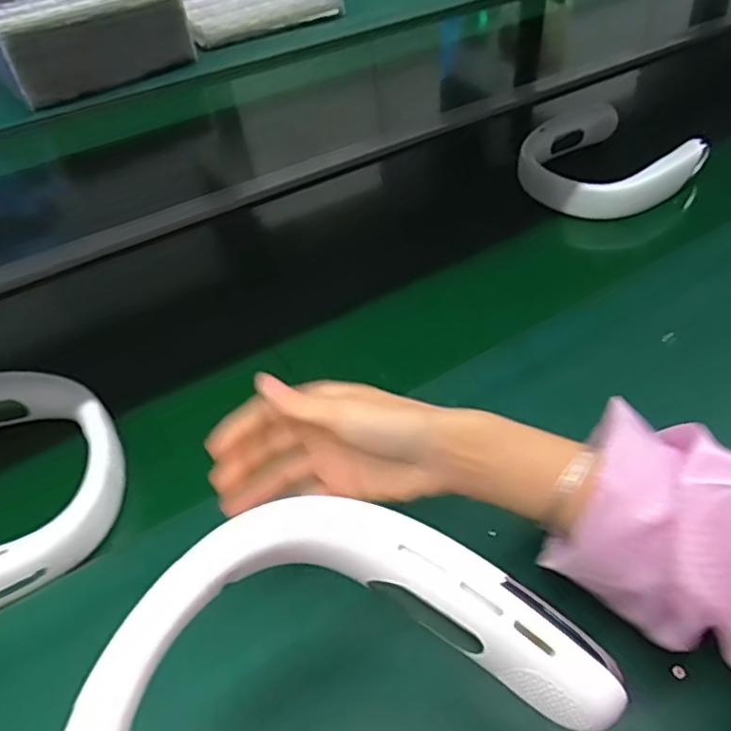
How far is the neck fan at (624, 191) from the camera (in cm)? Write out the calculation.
Endpoints: (527, 135), (679, 191)
True span ≈ 20.3 cm
Apparent span = sqrt((679 - 527)^2 + (191 - 135)^2) = 162 px
Focal length ≈ 610 px
Depth = focal length * true span / apparent span = 610 * 20.3 / 162 = 76.4 cm
